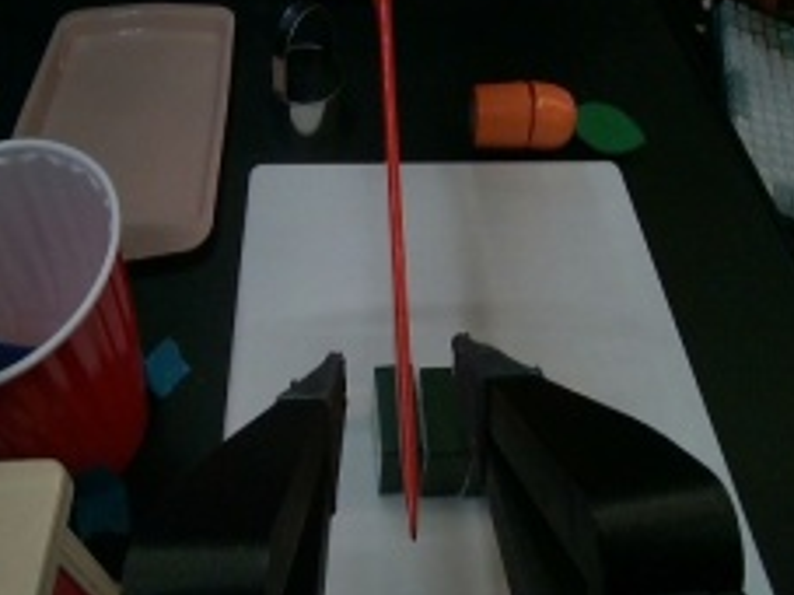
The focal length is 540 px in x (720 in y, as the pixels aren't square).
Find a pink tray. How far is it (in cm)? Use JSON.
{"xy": [145, 89], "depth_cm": 44.6}
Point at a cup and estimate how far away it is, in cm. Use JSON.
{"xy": [33, 264], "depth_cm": 27.2}
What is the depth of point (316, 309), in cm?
34.7
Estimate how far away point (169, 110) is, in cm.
43.5
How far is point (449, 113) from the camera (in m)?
0.453
